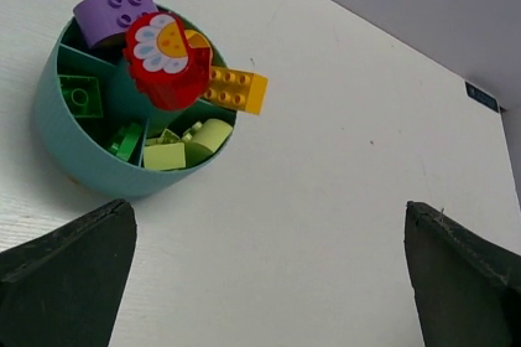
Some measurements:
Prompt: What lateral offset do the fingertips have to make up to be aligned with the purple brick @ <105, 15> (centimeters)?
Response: 12.3 to the left

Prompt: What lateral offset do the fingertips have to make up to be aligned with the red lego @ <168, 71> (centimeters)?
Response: 6.9 to the left

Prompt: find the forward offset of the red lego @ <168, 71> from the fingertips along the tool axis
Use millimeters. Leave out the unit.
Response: 155

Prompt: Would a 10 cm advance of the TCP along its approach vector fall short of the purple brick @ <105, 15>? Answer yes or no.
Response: Yes.

